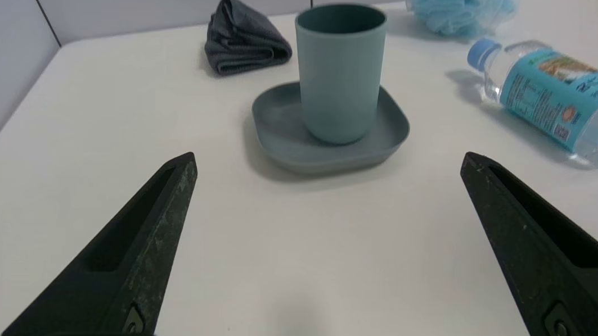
distance from the spot at pixel x=305, y=154 to the dish at x=277, y=130 is roughly 46 mm
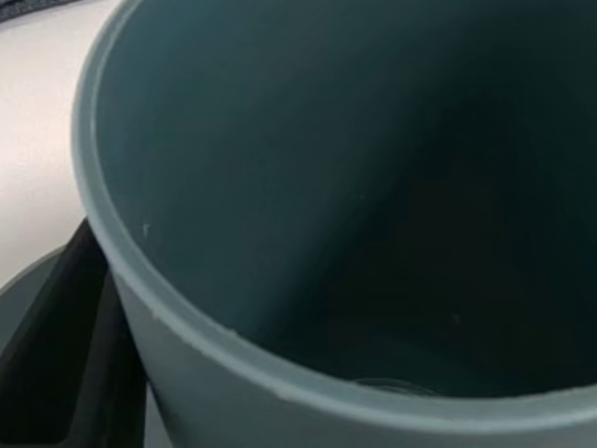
distance from the spot at pixel x=437, y=307 to the spot at pixel x=530, y=171 is roughly 40 mm
